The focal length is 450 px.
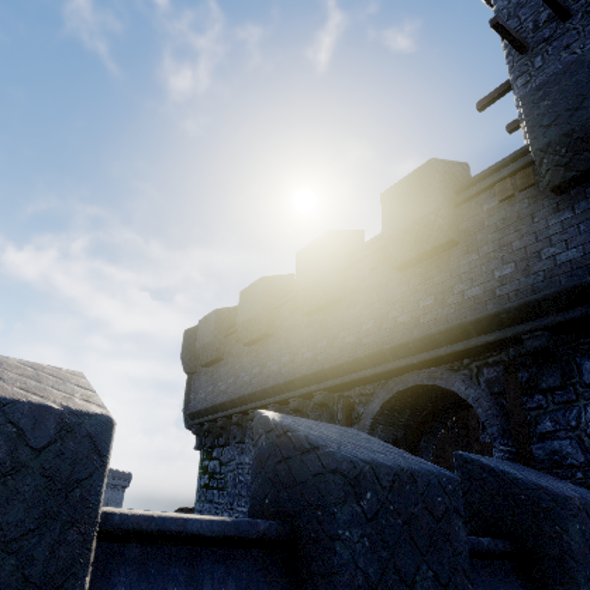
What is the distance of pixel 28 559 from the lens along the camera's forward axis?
74.7 inches

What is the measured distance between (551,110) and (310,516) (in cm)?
715

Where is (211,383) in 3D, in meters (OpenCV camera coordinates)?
(-2.96, 3.15, 15.41)

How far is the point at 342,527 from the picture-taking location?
10.0ft

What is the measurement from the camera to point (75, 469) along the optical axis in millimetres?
2153

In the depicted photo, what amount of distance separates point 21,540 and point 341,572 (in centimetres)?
200

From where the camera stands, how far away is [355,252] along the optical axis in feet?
36.8

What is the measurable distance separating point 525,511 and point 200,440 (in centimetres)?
1250

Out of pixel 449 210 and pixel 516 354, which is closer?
pixel 516 354

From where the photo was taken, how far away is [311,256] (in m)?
11.7

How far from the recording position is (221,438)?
14.4 meters

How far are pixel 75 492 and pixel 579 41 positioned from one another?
1718 centimetres

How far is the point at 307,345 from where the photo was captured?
11.6 m

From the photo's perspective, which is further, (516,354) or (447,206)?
(447,206)

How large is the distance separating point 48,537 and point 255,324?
1129cm

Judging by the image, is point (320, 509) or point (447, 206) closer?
point (320, 509)

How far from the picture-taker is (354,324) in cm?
1041

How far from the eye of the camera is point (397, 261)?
9486 millimetres

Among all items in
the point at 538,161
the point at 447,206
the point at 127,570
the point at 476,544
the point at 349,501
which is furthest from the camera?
the point at 447,206

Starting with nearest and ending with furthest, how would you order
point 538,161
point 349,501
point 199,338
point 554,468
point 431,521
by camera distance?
point 349,501, point 431,521, point 554,468, point 538,161, point 199,338

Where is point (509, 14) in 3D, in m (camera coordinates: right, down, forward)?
(7.05, -9.37, 16.80)

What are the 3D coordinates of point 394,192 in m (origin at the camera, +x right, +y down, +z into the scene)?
(2.01, -2.10, 9.87)

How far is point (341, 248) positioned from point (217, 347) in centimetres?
609
